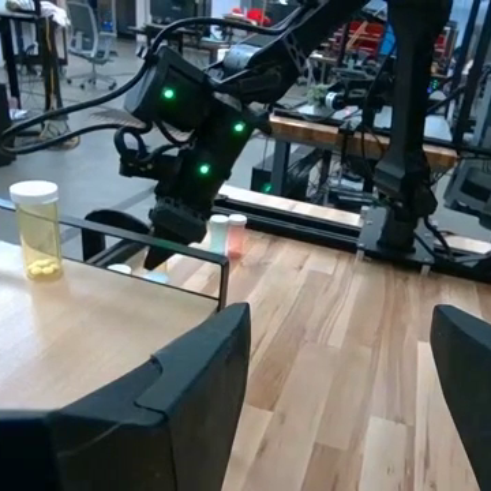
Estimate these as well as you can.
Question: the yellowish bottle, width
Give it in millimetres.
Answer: 25mm wide.

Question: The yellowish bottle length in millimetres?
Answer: 64mm, roughly.

